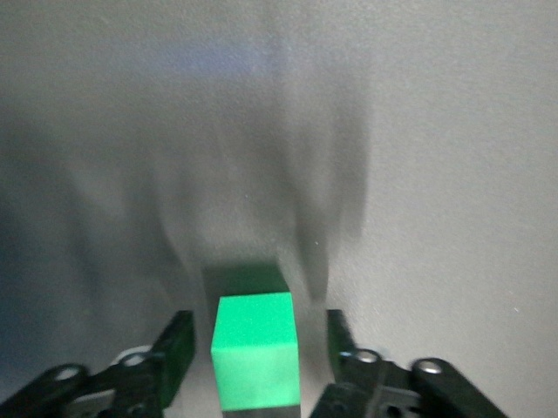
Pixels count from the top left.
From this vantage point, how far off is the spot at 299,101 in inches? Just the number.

5.1

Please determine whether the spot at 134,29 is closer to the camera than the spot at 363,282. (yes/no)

yes

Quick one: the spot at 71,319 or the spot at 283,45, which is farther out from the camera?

spot at 71,319

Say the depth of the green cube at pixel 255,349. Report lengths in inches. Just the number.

5.0

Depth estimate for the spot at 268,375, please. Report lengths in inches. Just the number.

5.1

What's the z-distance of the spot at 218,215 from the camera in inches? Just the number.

5.8

